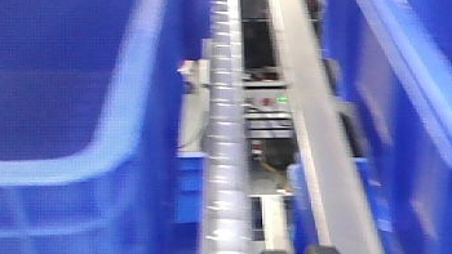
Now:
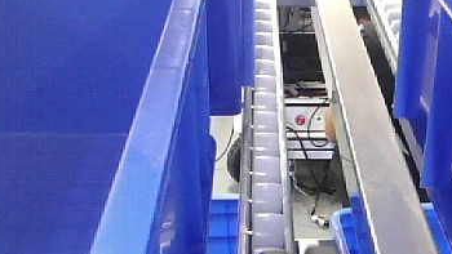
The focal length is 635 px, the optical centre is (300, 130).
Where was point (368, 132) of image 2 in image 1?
[296, 60]
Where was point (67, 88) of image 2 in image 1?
[66, 35]
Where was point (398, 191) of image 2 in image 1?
[312, 92]
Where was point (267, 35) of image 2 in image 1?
[225, 5]
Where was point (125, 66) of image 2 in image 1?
[112, 18]
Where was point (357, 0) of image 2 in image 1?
out of view
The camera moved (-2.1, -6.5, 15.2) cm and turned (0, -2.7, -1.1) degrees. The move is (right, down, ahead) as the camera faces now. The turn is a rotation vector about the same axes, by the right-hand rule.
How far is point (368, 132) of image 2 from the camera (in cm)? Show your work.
Match in image 1: (296, 60)
Lens distortion: small
With the camera's turn undone = (296, 60) rotated by (0, 2.7, 1.1) degrees = (327, 60)
Parallax in y = 60 − 132 = -72 px
Pixels from centre = 60 − 130 = -70 px
Depth = (focal length × move down − pixels from centre × move ahead) ÷ parallax = (635 × (-6.5) − (-70) × 15.2) ÷ (-72) = (-4127.5 − (-1064)) ÷ (-72) = -3063.5 ÷ (-72) = 42.5 cm
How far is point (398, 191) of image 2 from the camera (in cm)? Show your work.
Match in image 1: (312, 92)
Lens distortion: small
With the camera's turn undone = (312, 92) rotated by (0, 2.7, 1.1) degrees = (343, 92)
Parallax in y = 92 − 191 = -99 px
Pixels from centre = 92 − 130 = -38 px
Depth = (focal length × move down − pixels from centre × move ahead) ÷ parallax = (635 × (-6.5) − (-38) × 15.2) ÷ (-99) = (-4127.5 − (-577.6)) ÷ (-99) = -3549.9 ÷ (-99) = 35.9 cm
